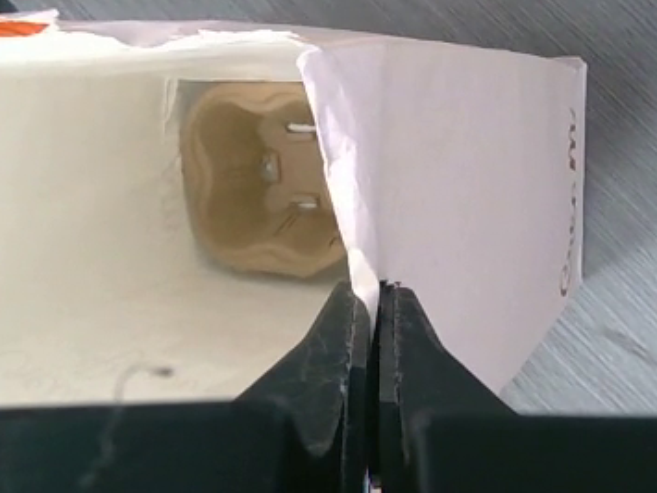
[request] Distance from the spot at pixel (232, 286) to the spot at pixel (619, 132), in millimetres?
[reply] 205 mm
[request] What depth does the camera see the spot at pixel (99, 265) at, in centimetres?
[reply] 35 cm
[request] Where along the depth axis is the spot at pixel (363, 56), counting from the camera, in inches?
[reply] 5 in
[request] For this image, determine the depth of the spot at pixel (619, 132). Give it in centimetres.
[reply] 34 cm
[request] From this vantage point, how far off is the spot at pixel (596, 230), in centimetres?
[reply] 36 cm
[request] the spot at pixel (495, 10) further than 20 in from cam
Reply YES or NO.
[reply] NO
